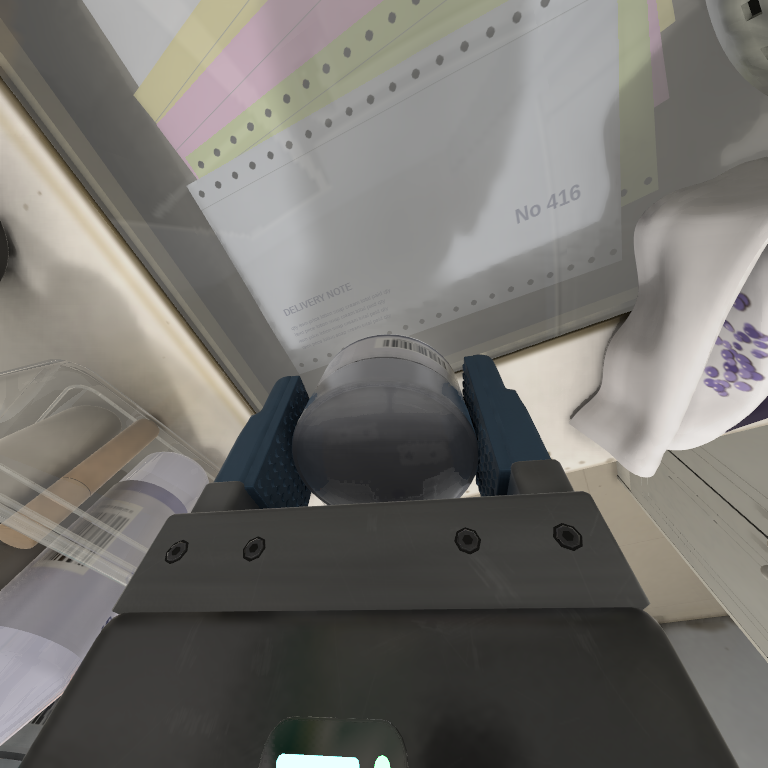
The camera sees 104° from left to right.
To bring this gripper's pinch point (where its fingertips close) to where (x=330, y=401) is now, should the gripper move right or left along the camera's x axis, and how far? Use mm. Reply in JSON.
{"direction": "left", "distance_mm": 18}

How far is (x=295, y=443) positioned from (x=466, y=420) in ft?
0.191

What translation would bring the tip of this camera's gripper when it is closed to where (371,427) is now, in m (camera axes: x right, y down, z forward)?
(-0.005, 0.007, -0.037)

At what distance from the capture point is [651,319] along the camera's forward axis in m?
0.137

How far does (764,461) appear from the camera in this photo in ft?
1.708

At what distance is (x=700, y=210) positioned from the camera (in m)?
0.109

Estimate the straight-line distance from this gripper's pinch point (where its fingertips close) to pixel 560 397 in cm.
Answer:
11.4

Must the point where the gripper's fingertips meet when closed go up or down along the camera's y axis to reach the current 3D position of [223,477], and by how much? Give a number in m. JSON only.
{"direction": "down", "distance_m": 0.020}

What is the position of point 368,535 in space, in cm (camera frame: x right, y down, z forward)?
(-0.3, 3.1, 6.0)

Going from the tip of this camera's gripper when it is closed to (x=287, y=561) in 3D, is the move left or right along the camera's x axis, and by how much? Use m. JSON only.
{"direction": "left", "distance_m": 0.020}

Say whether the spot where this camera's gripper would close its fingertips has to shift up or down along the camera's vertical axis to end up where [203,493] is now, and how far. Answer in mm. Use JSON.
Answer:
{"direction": "down", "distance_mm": 23}

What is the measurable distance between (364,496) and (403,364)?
5.0 centimetres

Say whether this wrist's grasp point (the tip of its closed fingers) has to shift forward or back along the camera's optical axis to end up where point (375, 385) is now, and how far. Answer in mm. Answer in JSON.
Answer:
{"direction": "back", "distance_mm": 40}

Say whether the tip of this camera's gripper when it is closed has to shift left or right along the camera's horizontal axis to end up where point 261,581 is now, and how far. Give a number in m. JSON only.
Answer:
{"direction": "left", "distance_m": 0.024}

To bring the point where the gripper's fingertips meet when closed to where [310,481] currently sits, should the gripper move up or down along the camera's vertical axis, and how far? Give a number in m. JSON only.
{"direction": "down", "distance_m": 0.029}

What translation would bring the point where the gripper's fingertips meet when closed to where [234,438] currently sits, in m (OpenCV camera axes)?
(-0.105, 0.031, 0.078)

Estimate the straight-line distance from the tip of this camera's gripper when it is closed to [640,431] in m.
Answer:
0.129

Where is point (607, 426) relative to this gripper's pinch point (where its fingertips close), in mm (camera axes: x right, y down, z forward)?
(122, 16, 34)

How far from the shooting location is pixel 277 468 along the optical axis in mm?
96

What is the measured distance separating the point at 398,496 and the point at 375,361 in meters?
0.049
